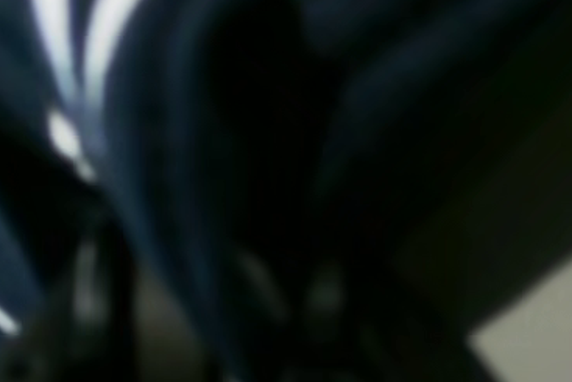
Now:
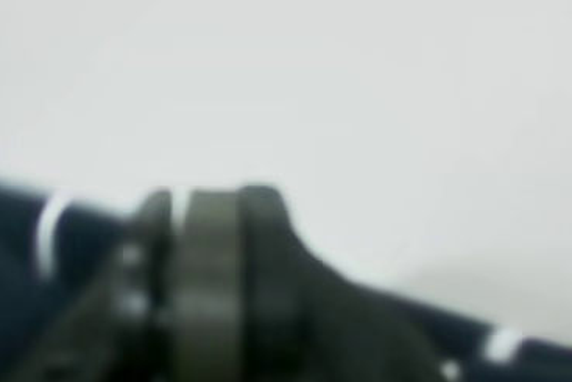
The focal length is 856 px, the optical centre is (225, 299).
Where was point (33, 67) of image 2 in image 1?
out of view
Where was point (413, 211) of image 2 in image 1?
out of view
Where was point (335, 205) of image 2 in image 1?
out of view
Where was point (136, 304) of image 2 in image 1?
on the gripper
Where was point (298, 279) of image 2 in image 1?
on the gripper
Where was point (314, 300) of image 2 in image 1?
on the gripper
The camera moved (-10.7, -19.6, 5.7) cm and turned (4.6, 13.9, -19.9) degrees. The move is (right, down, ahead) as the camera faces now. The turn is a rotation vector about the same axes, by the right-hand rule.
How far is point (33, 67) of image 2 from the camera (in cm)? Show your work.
Match in image 1: out of view, so can't triangulate
Estimated depth ≈ 18.0 cm
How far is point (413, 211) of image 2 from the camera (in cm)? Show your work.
Match in image 1: out of view, so can't triangulate
Estimated depth ≈ 13.6 cm
